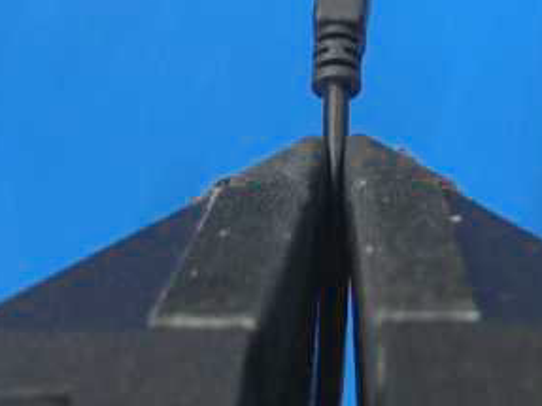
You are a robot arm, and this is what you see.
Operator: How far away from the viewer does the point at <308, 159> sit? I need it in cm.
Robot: 14.2 cm
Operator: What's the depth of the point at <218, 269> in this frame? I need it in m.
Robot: 0.097 m
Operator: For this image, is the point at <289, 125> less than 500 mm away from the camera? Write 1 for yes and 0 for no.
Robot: 1
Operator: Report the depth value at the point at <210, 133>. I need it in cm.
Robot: 25.1 cm
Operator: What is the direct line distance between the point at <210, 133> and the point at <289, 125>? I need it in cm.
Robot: 1.6 cm
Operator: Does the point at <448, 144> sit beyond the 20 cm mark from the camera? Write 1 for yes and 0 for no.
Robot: 1
